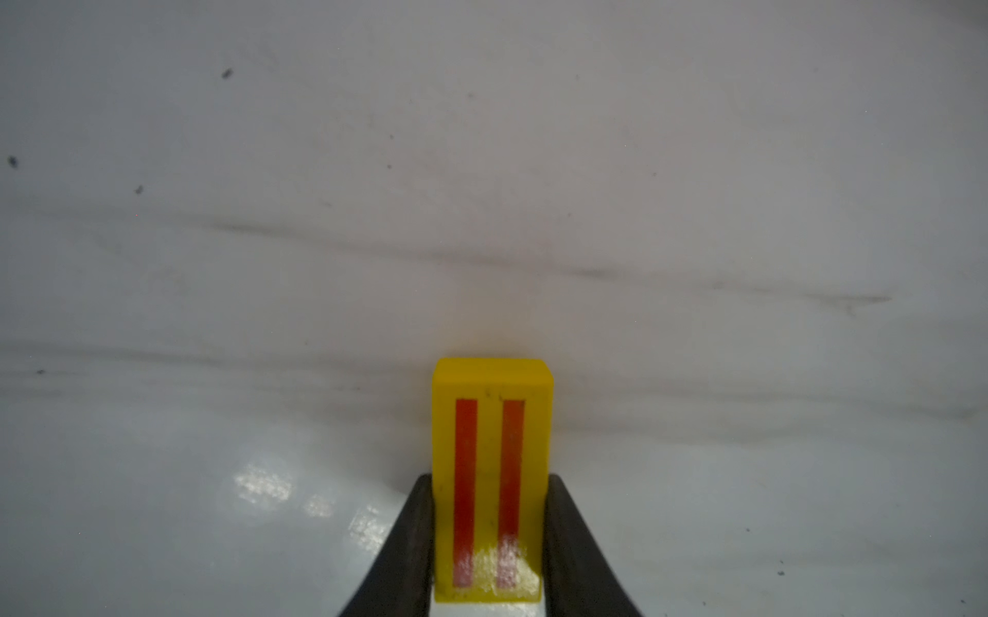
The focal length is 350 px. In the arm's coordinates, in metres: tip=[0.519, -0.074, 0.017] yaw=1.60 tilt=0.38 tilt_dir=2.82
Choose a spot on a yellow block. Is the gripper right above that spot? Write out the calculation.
Yellow block: pixel (491, 428)
Where the gripper would land: (490, 496)
Gap right in the image: about -0.001 m
Gap up in the image: about 0.025 m
Image right, in the arm's axes = (cos(yaw), sin(yaw)) = (cos(1.60), sin(1.60)) = (-0.029, 1.000)
Image up, in the arm's axes = (-sin(yaw), cos(yaw)) = (-1.000, -0.029)
Move = gap right * image right + gap up * image up = -0.001 * (-0.029, 1.000) + 0.025 * (-1.000, -0.029) = (-0.025, -0.002) m
New position = tip + move = (0.519, -0.074) + (-0.025, -0.002) = (0.494, -0.076) m
Length of the move = sqrt((-0.025)^2 + (-0.002)^2) = 0.025 m
Lined up (within 0.02 m)? 0.025 >= 0.02, so no
